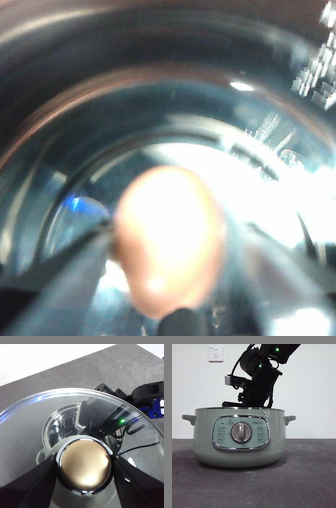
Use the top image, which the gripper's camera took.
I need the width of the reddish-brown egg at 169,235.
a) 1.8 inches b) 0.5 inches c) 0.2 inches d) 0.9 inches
a
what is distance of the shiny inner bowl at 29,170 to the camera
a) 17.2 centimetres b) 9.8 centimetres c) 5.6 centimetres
a
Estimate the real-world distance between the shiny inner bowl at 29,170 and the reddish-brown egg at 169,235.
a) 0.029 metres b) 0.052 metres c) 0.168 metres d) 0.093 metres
d
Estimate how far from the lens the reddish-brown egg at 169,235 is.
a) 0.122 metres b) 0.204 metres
a
